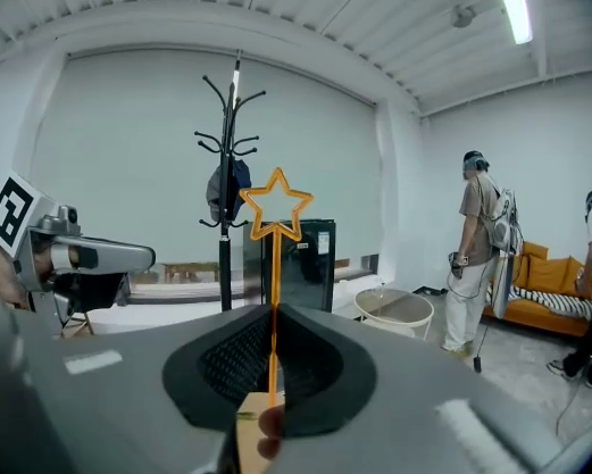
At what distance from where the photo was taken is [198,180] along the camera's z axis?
1020 mm

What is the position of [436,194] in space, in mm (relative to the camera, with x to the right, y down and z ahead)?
(2000, -535, 2040)

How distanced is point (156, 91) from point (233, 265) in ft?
4.824

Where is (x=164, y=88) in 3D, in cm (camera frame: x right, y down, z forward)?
(-96.8, -110.0, 77.2)

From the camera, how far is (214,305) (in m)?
1.177

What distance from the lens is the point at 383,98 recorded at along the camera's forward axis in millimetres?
1636

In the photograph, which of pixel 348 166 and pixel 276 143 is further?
pixel 348 166

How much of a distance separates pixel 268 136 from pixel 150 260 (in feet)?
4.350

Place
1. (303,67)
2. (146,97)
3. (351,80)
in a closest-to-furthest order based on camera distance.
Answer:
(146,97) < (303,67) < (351,80)

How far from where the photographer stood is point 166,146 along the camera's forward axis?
880 mm

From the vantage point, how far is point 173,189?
951 millimetres

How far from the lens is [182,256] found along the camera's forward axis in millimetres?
1035

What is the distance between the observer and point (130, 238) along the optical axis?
84.9 cm

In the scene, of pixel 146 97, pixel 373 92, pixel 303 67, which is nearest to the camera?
pixel 146 97

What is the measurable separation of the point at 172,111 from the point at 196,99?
0.206m

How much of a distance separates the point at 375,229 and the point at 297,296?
1.424 meters

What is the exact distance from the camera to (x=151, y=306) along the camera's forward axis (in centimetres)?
97.6

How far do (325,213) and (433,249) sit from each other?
1.853 m

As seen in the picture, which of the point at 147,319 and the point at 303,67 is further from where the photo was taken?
the point at 303,67

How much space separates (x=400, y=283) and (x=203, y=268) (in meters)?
2.054

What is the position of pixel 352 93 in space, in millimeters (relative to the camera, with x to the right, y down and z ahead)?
(704, -1623, 1560)

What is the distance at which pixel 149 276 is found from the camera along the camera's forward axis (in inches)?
41.57

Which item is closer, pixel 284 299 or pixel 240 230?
pixel 284 299
